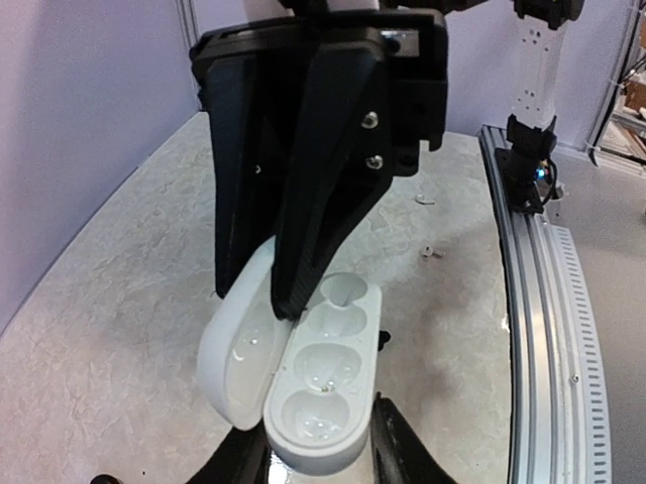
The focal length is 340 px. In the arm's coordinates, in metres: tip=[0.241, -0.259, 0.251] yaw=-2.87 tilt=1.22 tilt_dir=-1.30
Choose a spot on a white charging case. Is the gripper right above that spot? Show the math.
White charging case: at (301, 377)
Going straight down, the gripper lands at: (321, 415)
Error right in the picture ≈ -0.005 m
Error up in the picture ≈ 0.004 m
Picture right, in the arm's axes = (cos(yaw), sin(yaw)) = (cos(-2.87), sin(-2.87)) = (-0.963, -0.268)
Picture up, in the arm's axes = (-sin(yaw), cos(yaw)) = (0.268, -0.963)
Move = error right × picture right + error up × picture up = -0.005 × (-0.963, -0.268) + 0.004 × (0.268, -0.963) = (0.006, -0.003) m
Goal = tip + move = (0.241, -0.259) + (0.006, -0.003) = (0.247, -0.262) m
Length of the move = √(0.006² + (-0.003)²) = 0.007 m
Lined up (within 0.02 m)? 0.007 < 0.02, so yes
